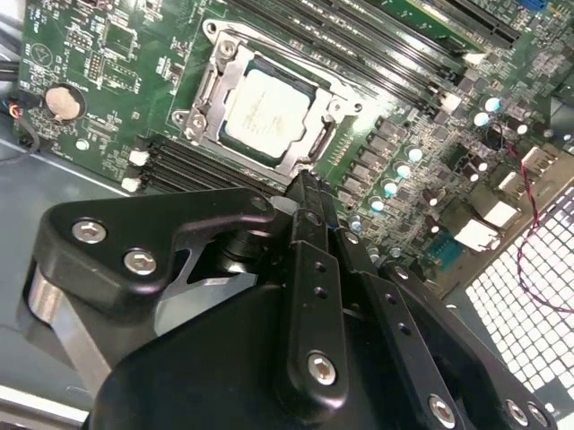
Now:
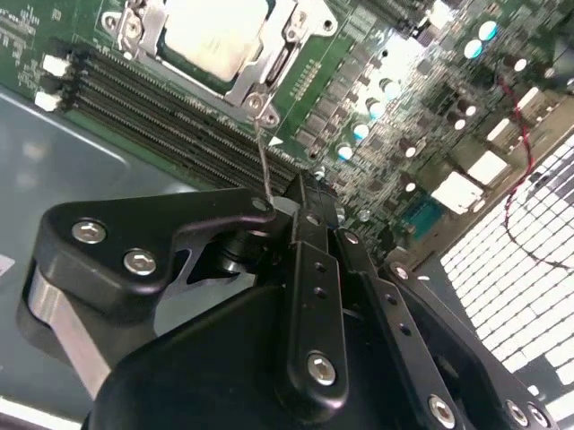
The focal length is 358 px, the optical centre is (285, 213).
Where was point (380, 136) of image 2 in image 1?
[406, 188]
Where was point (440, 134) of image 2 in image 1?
[457, 184]
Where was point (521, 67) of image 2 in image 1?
[523, 131]
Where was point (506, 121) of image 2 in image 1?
[513, 173]
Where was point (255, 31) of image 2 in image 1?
[299, 119]
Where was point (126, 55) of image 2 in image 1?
[192, 142]
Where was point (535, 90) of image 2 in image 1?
[536, 148]
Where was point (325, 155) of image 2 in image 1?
[359, 206]
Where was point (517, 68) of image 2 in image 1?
[519, 131]
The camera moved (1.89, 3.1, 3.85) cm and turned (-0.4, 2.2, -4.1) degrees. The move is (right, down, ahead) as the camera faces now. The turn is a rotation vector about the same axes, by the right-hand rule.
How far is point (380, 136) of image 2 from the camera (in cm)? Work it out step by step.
In image 1: (406, 188)
Lens distortion: small
With the camera's turn undone = (406, 188) rotated by (0.4, -2.2, 4.1) degrees = (392, 194)
Shift in y = 194 - 136 = 58 px
Pixels from centre = 194 - 213 = -19 px
Depth = (focal length * move down - pixels from centre * move ahead) / shift = (358 * 3.1 - (-19) * 3.85) / 58 = (1109.8 - (-73.15)) / 58 = 1182.95 / 58 = 20.4 cm
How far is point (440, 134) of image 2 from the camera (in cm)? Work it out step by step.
In image 1: (457, 184)
Lens distortion: small
With the camera's turn undone = (457, 184) rotated by (0.4, -2.2, 4.1) degrees = (442, 194)
Shift in y = 194 - 134 = 60 px
Pixels from centre = 194 - 213 = -19 px
Depth = (focal length * move down - pixels from centre * move ahead) / shift = (358 * 3.1 - (-19) * 3.85) / 60 = (1109.8 - (-73.15)) / 60 = 1182.95 / 60 = 19.7 cm
